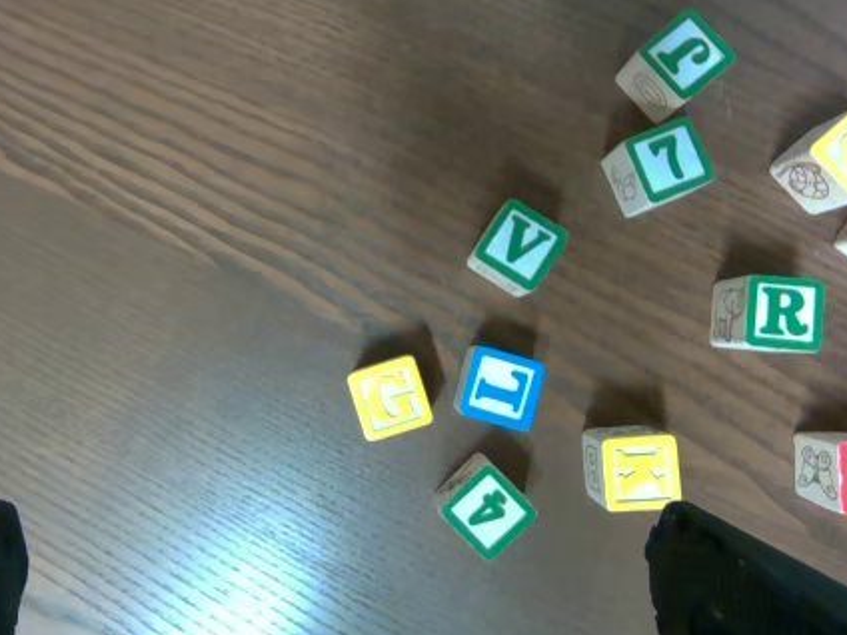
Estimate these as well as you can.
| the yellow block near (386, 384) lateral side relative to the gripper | right |
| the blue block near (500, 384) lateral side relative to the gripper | right |
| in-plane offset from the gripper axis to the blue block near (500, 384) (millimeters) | right by 72, then down by 74 |
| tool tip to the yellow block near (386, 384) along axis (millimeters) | 164 |
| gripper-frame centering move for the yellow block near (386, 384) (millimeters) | right by 24, then down by 77 |
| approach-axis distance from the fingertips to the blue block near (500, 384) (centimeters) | 16.0 |
